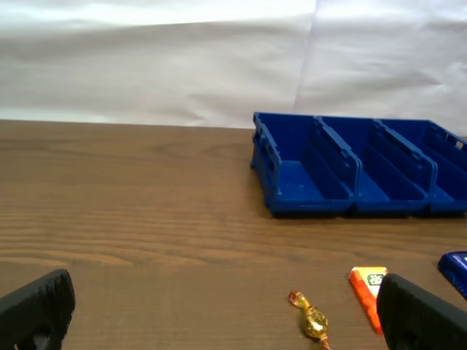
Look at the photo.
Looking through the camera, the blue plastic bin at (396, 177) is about 429 millimeters away.
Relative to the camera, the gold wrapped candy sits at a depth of 264 millimeters.
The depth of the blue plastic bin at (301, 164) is 501 millimeters.
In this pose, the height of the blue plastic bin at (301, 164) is 82 millimeters.
